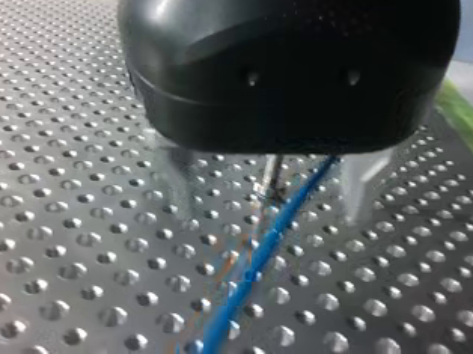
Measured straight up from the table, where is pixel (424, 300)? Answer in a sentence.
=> It's 0.0 cm up.
